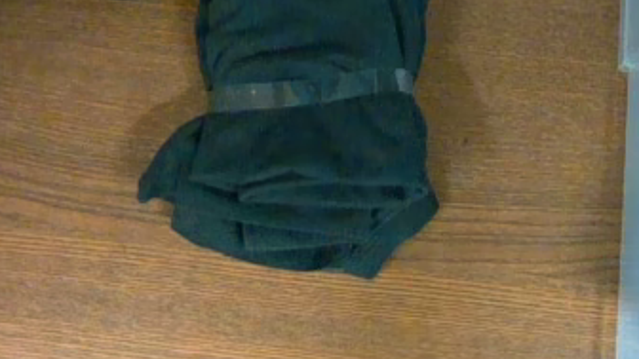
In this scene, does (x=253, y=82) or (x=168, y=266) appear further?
(x=168, y=266)

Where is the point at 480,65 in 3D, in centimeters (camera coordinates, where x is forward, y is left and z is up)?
(33.1, -8.8, 6.2)

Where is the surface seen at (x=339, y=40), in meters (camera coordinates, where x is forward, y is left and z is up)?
(0.298, -0.010, 0.066)

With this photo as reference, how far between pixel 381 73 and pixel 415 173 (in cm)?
5.2

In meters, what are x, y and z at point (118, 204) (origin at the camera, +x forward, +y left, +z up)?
(0.339, 0.105, -0.013)

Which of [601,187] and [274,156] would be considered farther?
[601,187]

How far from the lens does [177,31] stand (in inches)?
13.84

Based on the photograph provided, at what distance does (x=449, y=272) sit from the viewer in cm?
31.5

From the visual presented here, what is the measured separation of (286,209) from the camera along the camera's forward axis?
0.966ft

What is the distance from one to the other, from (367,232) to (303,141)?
53 millimetres

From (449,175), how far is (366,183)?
64mm

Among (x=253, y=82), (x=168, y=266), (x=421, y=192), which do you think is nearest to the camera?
(x=421, y=192)

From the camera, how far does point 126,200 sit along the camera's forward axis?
33.9cm

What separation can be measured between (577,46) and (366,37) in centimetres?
12.2

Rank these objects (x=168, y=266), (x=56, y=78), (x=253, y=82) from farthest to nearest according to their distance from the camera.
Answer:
(x=56, y=78), (x=168, y=266), (x=253, y=82)

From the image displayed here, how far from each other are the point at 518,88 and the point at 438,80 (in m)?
0.043

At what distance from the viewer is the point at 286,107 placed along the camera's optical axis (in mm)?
299

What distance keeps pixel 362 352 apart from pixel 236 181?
0.108 m

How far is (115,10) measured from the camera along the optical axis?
357 mm

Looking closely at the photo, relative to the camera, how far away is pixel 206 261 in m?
0.329

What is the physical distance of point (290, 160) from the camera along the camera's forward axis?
288 mm

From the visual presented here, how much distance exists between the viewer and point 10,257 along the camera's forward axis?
34.0cm

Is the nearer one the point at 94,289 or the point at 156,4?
the point at 94,289
